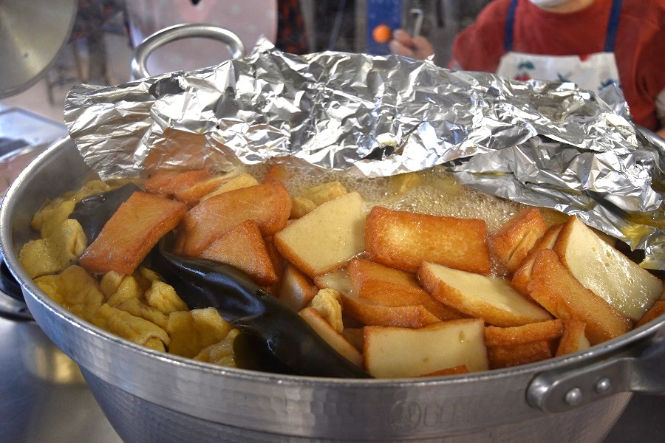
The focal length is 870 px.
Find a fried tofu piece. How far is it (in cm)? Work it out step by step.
Pixel: (479, 296)
Edge pixels: (417, 274), (550, 318)
Span in pixels = √((550 - 417)² + (318 - 274)²) = 140 px
Real span ≈ 9.3 cm
Distance = focal length · real span / span in pixels = 870 · 9.3 / 140 = 57.8 cm
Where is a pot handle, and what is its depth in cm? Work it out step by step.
Pixel: (180, 35)
Edge pixels: (134, 53), (236, 35)
Span in pixels = √((236 - 134)² + (53 - 35)²) = 104 px
Real span ≈ 8.9 cm
Distance = focal length · real span / span in pixels = 870 · 8.9 / 104 = 74.5 cm
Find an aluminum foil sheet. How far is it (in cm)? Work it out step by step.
Pixel: (388, 131)
Edge pixels: (69, 95), (663, 162)
Span in pixels = √((663 - 69)² + (162 - 95)²) = 598 px
Real span ≈ 48.7 cm
Distance = focal length · real span / span in pixels = 870 · 48.7 / 598 = 70.9 cm
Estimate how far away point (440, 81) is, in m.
0.738
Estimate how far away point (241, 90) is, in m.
0.728
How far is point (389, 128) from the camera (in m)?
0.712
